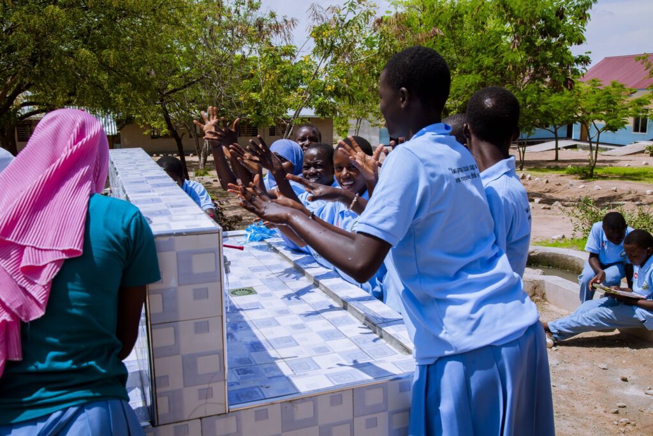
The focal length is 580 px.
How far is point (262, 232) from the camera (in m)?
4.672
